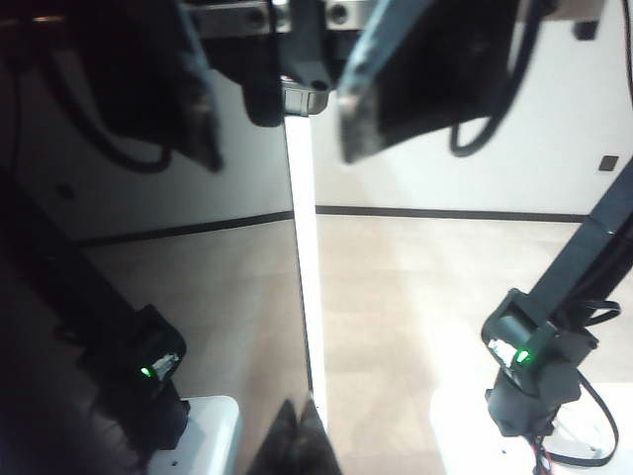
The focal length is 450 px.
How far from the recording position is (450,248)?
215.8 cm

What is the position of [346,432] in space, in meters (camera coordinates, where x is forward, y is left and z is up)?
(1.239, -0.060, -0.534)

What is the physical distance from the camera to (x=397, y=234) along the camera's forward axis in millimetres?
2241

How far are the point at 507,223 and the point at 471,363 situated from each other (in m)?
1.16

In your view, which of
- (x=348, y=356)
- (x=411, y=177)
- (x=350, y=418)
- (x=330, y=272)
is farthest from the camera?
(x=411, y=177)

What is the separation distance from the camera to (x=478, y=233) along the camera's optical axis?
230.6 cm

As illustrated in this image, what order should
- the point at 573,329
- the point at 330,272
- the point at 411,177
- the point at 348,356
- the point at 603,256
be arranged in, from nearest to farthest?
the point at 603,256, the point at 573,329, the point at 348,356, the point at 330,272, the point at 411,177

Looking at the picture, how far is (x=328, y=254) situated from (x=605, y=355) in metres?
1.11

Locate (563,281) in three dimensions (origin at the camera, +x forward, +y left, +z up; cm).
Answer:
(36.0, -19.0, -3.4)

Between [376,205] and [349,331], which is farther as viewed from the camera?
[376,205]

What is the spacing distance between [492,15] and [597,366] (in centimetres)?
172.4

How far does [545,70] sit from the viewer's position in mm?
1977

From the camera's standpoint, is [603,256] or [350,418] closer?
[603,256]

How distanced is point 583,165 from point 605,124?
21.8cm

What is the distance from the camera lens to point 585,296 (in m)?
0.36

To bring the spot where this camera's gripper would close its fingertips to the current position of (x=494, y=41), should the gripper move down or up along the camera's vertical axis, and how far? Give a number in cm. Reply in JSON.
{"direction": "up", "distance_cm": 9.6}

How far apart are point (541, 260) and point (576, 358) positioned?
189.9cm

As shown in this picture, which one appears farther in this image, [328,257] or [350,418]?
[328,257]

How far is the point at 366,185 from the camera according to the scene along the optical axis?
7.585 feet

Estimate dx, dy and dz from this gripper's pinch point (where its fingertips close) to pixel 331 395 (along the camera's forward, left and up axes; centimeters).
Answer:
(124.5, -3.0, -42.9)

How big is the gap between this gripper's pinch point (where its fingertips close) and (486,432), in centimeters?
42.8

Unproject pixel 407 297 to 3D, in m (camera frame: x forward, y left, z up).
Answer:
(1.794, -0.332, -0.235)

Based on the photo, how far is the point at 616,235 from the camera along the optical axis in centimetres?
32.1

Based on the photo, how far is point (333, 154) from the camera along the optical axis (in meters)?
2.21

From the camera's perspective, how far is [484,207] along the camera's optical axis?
2.37m

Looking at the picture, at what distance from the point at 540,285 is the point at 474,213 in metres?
2.10
